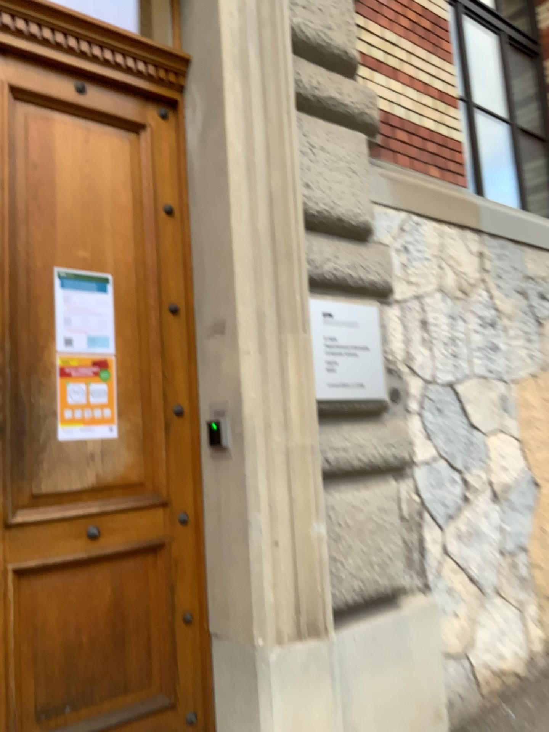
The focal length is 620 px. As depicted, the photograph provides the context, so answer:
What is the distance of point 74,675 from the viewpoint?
6.59 ft

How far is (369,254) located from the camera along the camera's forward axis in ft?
8.86

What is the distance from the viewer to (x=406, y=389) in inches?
110

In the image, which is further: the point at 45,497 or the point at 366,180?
the point at 366,180

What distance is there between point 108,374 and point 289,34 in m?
1.54

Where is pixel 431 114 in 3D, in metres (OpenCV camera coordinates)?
(0.90, -1.38, 3.49)

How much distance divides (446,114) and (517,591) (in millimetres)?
2677

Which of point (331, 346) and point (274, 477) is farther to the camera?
point (331, 346)

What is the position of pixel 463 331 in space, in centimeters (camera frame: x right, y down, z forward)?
(98, -14, 317)

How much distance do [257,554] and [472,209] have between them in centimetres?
228

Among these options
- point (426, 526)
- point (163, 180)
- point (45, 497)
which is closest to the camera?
point (45, 497)

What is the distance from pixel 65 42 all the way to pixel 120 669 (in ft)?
7.32

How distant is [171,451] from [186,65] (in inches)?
61.3

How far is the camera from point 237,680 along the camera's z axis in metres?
2.12

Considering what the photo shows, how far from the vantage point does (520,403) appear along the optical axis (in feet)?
11.1

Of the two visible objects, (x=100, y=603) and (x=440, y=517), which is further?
(x=440, y=517)

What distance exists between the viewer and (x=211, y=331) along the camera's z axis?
2.34 m

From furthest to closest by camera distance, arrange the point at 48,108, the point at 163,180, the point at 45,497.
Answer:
the point at 163,180, the point at 48,108, the point at 45,497

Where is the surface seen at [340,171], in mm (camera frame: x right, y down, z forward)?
(288, -802, 2648)

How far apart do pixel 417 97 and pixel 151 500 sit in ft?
8.54

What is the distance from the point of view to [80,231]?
7.36ft

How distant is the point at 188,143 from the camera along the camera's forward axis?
2.48 metres

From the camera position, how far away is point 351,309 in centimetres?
254
